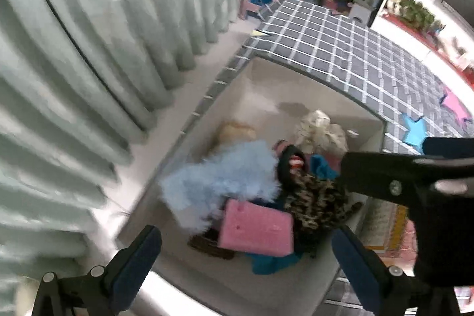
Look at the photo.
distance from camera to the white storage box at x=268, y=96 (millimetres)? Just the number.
318
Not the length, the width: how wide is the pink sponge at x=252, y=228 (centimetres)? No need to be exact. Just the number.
5
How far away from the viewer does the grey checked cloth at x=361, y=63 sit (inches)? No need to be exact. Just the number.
15
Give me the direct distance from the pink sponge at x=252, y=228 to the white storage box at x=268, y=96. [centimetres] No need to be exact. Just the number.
22
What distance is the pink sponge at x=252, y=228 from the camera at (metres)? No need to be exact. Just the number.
0.19
